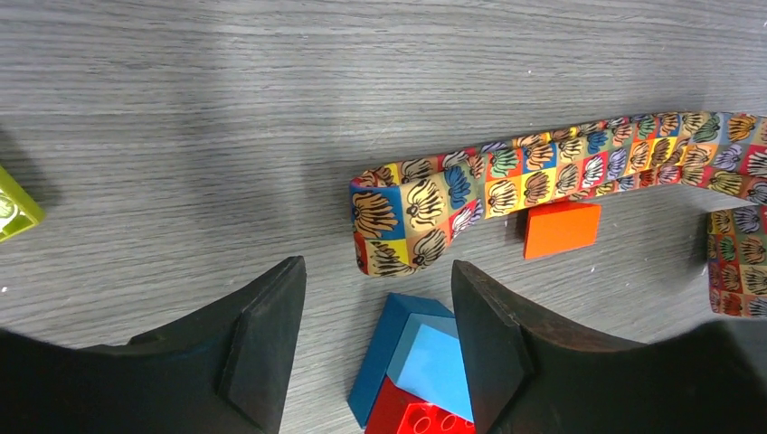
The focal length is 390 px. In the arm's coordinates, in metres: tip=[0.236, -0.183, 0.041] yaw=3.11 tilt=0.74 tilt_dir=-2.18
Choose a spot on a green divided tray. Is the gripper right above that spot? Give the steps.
Green divided tray: pixel (23, 214)
Spot straight below the gripper: (370, 262)
Gap right in the picture ≈ -0.103 m
Gap up in the picture ≈ 0.029 m
Picture right, in the arm's axes = (cos(yaw), sin(yaw)) = (cos(3.11), sin(3.11)) = (-1.000, 0.032)
Picture up, in the arm's axes = (-sin(yaw), cos(yaw)) = (-0.032, -1.000)
Move = gap right × picture right + gap up × picture up = -0.103 × (-1.000, 0.032) + 0.029 × (-0.032, -1.000) = (0.102, -0.032) m
Goal = tip + move = (0.236, -0.183) + (0.102, -0.032) = (0.338, -0.215) m
Distance to move = √(0.102² + (-0.032)²) = 0.107 m
Lined up (within 0.02 m)? 0.107 ≥ 0.02, so no
